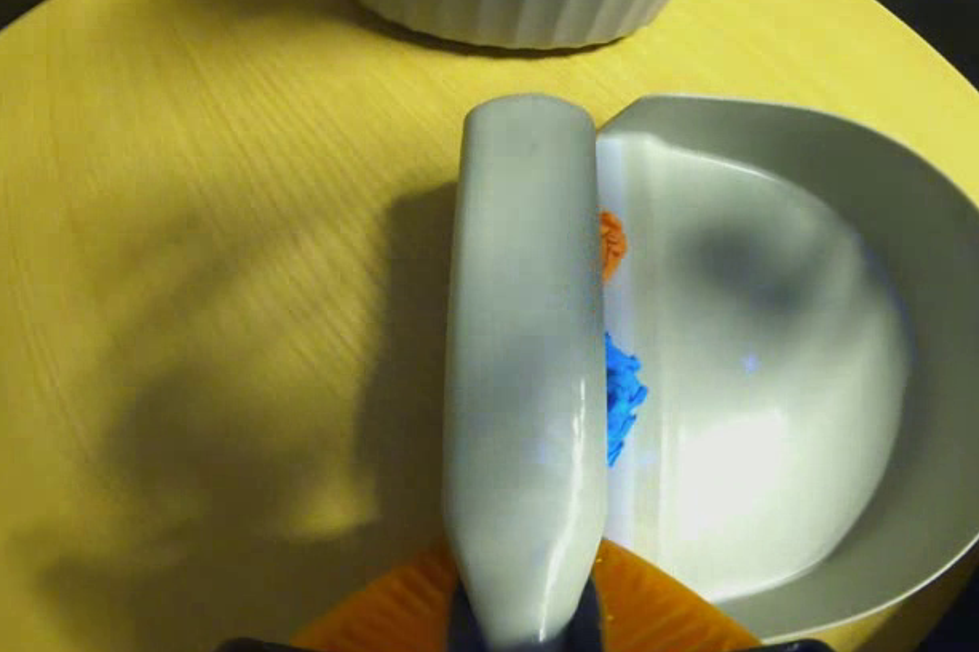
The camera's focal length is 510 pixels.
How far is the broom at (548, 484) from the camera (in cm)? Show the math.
True size ≈ 3.3 cm
Opposite edges: (444, 484), (606, 484)
Apparent size = 606 − 444 = 162 px
Distance = focal length × true size ÷ apparent size = 510 × 3.3 ÷ 162 = 10.4 cm
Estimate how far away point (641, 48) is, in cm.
21.7
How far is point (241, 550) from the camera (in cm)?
13.8
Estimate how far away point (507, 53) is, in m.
0.205
